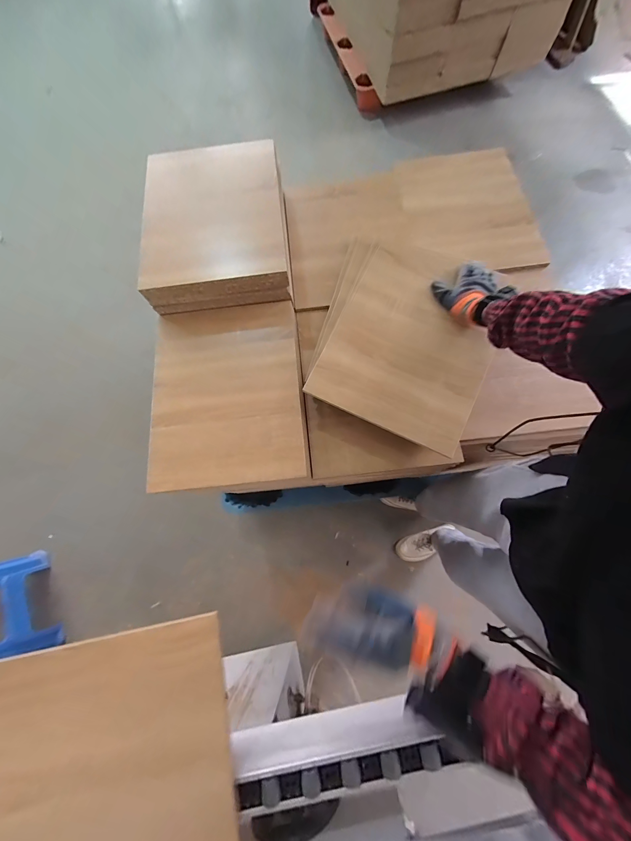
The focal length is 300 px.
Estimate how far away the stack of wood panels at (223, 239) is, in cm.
74.1
